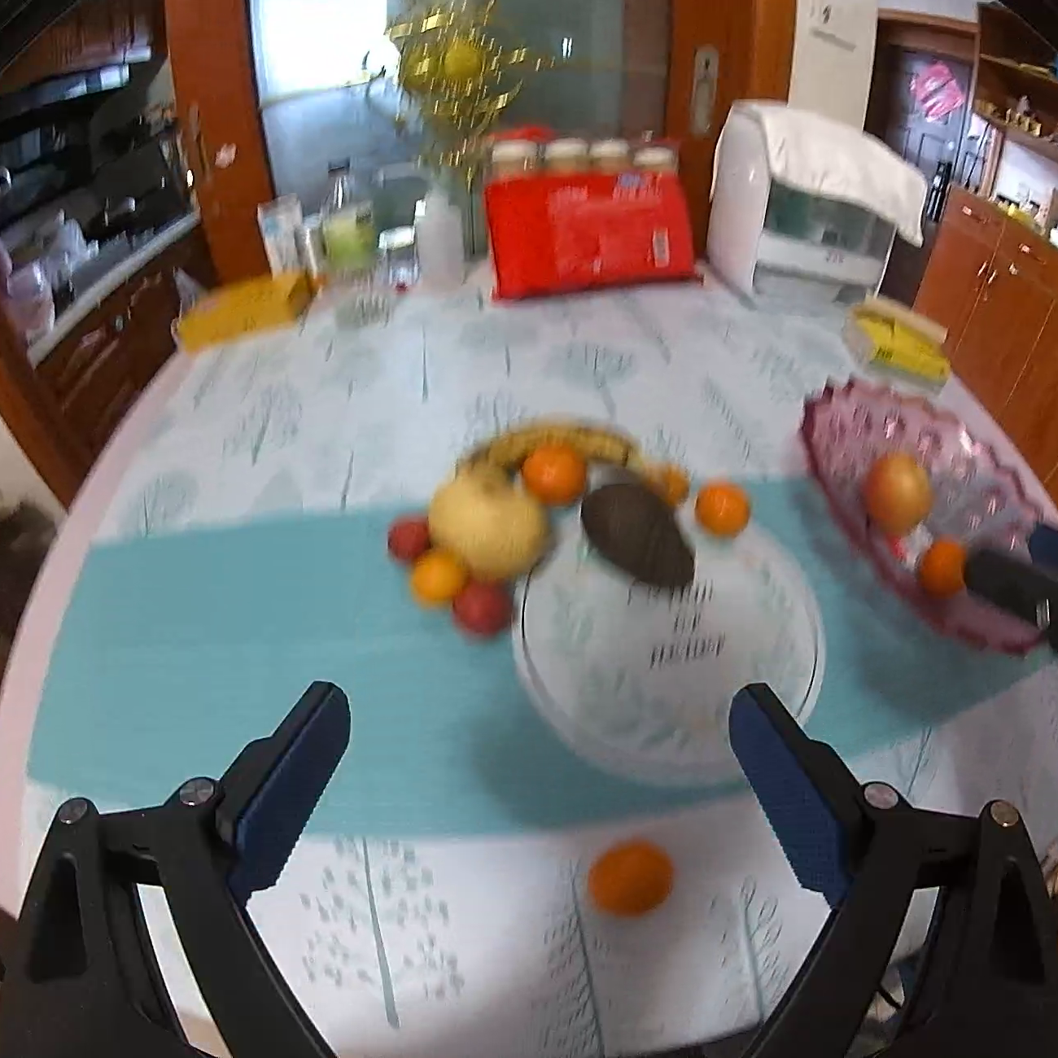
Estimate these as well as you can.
Of the left or right border of the picture, which does the yellow box at pixel (267,303) sit away from? Right.
Viewing this photo on a small screen that starts at the top and scrolls down, which of the apple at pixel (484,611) or the banana comes into view first? The banana.
If a robot planned a grasp for the apple assuming it was the size of the red package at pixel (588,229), would it underestimate or overestimate the object's width? Overestimate.
With only the camera's flash as light, would the apple receive less flash light than the red package? No.
Using the usual image convention with the origin at the top-left corner, which has a greater row index: the apple or the red package? The apple.
If a gripper can open just wide enough to grasp the apple, can it open wide enough to grasp the red package? No.
